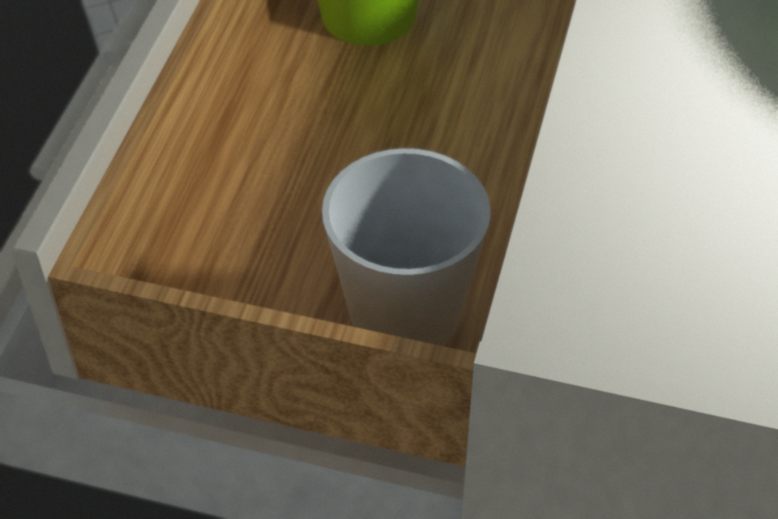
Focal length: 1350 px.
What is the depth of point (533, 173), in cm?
56.8
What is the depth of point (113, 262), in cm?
61.9
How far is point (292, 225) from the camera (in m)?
0.684
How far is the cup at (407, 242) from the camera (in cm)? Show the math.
Actual size ≈ 6.8 cm
Edge pixels: (324, 224), (477, 257)
Size in pixels = √((477 − 324)² + (257 − 224)²) = 157 px
Depth = focal length × actual size ÷ size in pixels = 1350 × 6.8 ÷ 157 = 58.5 cm
